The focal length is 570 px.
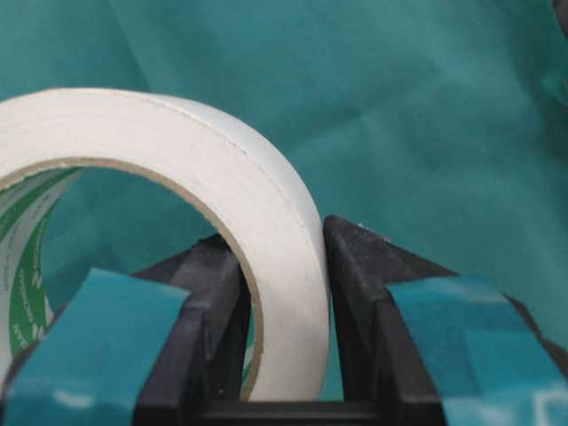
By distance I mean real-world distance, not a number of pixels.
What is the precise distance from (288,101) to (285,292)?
0.538 feet

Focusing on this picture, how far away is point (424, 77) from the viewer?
0.253m

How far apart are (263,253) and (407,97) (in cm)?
16.4

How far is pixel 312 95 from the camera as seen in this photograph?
26.2 centimetres

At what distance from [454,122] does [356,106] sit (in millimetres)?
45

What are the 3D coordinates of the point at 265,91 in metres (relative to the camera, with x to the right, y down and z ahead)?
(-0.004, -0.056, 0.268)

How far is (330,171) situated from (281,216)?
0.154 m

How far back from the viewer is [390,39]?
25.4 cm

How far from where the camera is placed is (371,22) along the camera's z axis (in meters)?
0.254

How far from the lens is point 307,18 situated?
0.260 metres

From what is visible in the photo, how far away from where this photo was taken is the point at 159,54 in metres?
0.275

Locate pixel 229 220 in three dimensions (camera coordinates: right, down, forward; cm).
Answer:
(-0.9, 0.2, 11.3)

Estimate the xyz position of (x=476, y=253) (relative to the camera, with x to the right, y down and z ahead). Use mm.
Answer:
(92, 20, 257)

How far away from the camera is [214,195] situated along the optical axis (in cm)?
11.2

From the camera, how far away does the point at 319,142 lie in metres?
0.263

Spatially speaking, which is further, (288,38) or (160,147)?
(288,38)

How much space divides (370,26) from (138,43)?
0.111 metres

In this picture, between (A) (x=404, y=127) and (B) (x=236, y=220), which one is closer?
(B) (x=236, y=220)

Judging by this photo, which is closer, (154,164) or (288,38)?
(154,164)

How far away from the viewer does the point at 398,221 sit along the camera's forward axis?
0.265 metres

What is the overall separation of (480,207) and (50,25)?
225 millimetres
